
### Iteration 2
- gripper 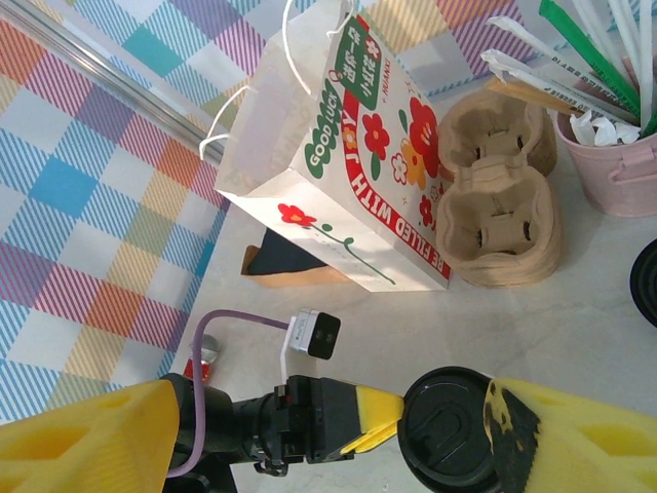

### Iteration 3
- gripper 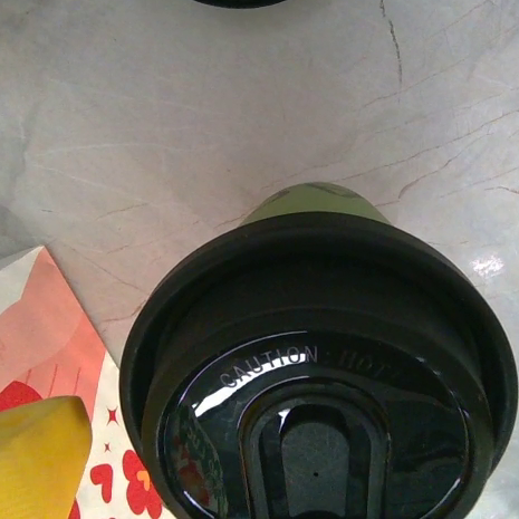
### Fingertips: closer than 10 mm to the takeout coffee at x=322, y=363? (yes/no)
No

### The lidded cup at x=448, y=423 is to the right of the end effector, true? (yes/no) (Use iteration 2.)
Yes

